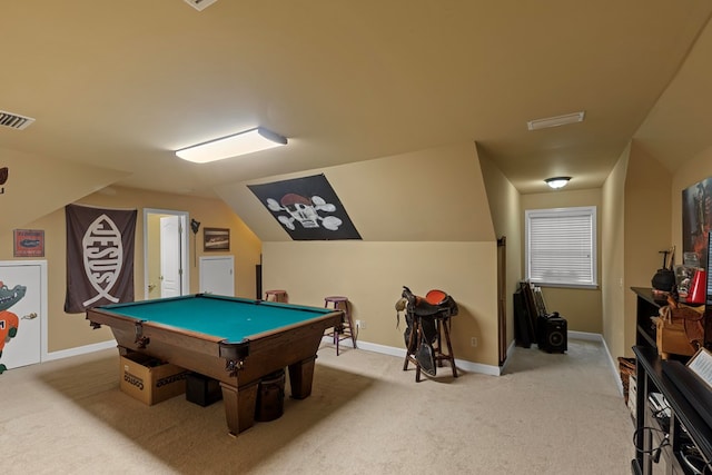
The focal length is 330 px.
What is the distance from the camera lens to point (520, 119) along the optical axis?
247cm

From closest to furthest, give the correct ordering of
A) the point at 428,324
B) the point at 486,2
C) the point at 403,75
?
the point at 486,2 < the point at 403,75 < the point at 428,324

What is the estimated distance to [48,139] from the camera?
2.91 metres

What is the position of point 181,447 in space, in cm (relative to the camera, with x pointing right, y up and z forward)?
(-124, -150, 238)

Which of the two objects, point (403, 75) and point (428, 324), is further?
point (428, 324)

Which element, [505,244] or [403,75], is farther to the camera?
[505,244]

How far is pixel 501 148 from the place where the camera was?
319 centimetres

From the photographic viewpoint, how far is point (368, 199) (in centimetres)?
416

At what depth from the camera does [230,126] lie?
8.64 feet

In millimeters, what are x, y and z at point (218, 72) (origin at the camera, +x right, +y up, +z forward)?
(-756, 906, 1832)

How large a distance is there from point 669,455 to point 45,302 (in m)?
6.05

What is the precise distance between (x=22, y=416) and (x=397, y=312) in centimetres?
372

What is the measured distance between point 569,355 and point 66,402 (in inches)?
223

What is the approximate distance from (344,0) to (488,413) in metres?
3.13

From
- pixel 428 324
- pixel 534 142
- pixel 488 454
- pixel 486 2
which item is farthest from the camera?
pixel 428 324

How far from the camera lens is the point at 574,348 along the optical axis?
472 centimetres

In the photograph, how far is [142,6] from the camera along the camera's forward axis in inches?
52.2

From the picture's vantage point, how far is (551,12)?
1.34 metres

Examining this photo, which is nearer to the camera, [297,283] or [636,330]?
[636,330]

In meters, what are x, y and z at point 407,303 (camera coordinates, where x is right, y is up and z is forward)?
(0.58, -0.74, 3.74)

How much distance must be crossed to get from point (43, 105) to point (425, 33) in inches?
99.1

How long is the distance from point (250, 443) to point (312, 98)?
2465 mm

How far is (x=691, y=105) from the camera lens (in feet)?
6.36
